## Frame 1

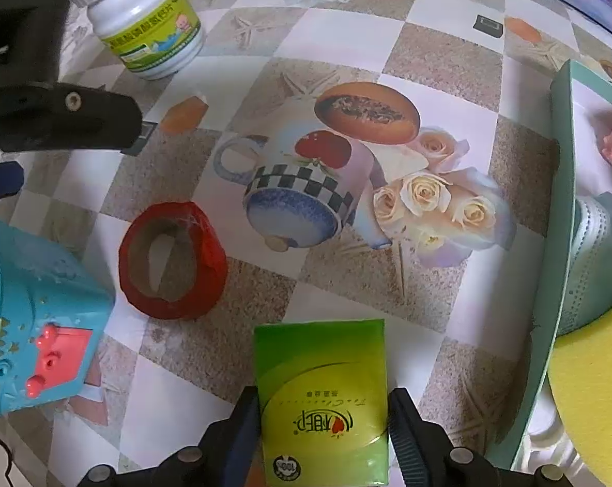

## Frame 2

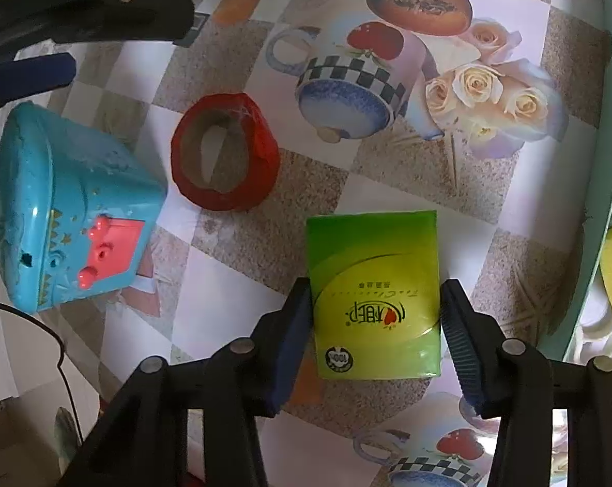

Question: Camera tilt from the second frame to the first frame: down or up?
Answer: Up

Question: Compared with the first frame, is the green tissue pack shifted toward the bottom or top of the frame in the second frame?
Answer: Top

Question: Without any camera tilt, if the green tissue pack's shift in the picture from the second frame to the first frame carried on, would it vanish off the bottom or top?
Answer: Bottom

